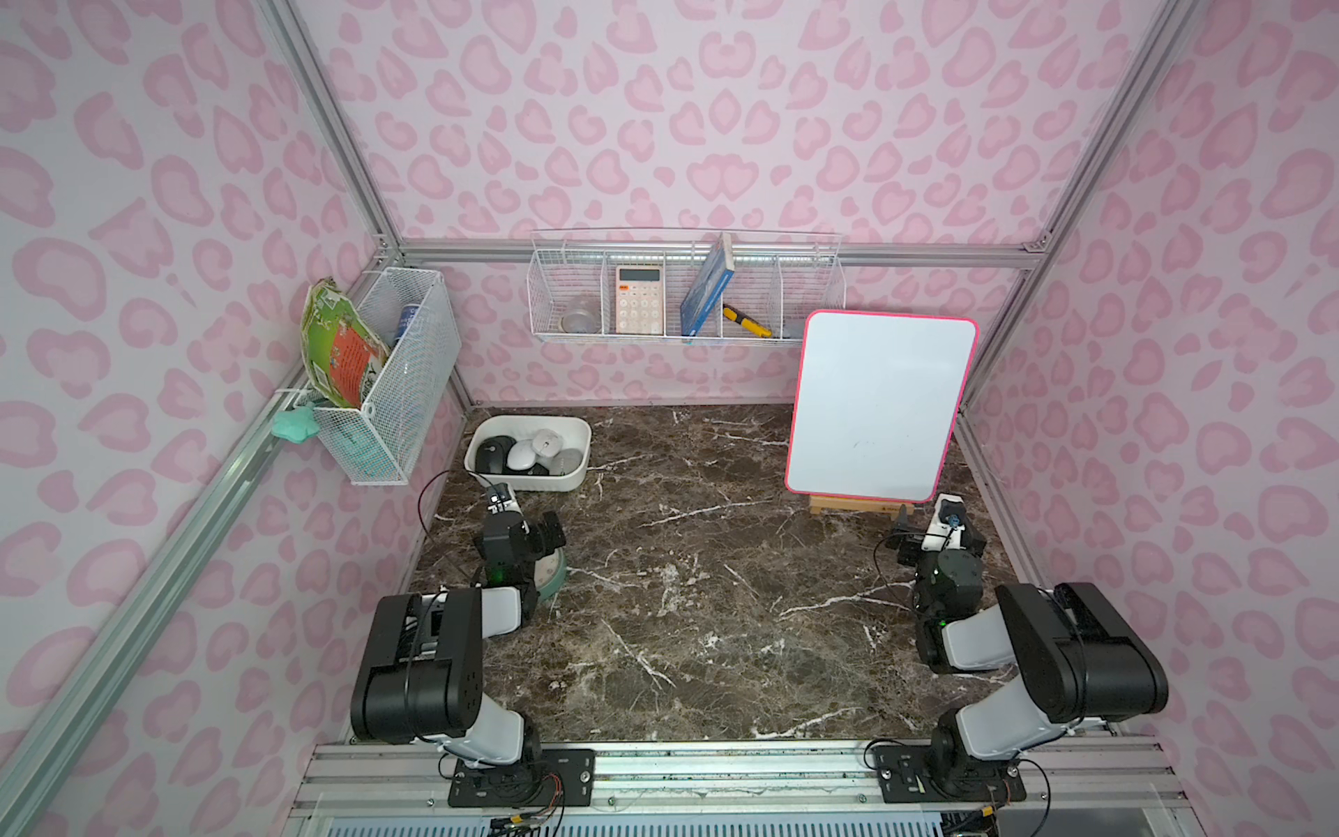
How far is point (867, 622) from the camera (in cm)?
89.7
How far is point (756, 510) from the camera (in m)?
1.044
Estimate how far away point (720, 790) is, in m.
0.739
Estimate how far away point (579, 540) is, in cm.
100.4
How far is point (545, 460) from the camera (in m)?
1.108
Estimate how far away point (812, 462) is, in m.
0.964
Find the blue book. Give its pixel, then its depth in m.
(701, 302), 0.921 m
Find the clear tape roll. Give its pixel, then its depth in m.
(575, 321), 0.992 m
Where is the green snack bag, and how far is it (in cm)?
(341, 351), 75.1 cm
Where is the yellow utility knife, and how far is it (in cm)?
(750, 324), 99.5 cm
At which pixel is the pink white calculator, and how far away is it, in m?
(639, 305), 0.968 m
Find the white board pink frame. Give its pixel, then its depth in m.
(874, 404), 0.929 m
